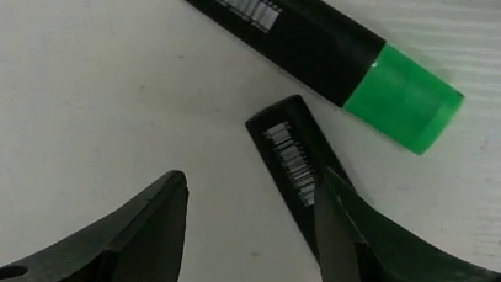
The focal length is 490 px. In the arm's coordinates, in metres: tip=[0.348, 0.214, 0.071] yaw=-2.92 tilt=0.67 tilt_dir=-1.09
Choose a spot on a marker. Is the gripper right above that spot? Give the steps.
Marker: at (315, 42)
Spot straight below the gripper: (272, 147)
Gap right in the image ≈ 0.017 m
Gap up in the image ≈ 0.039 m
Image right, in the arm's axes = (cos(yaw), sin(yaw)) = (cos(-2.92), sin(-2.92)) = (-0.976, -0.220)
Image up, in the arm's axes = (-sin(yaw), cos(yaw)) = (0.220, -0.976)
Move = gap right · image right + gap up · image up = 0.017 · (-0.976, -0.220) + 0.039 · (0.220, -0.976) = (-0.008, -0.042) m
Goal = tip + move = (0.348, 0.214) + (-0.008, -0.042) = (0.340, 0.172) m
Length of the move = √((-0.008)² + (-0.042)²) = 0.043 m
Lined up (within 0.02 m)? 0.043 ≥ 0.02, so no
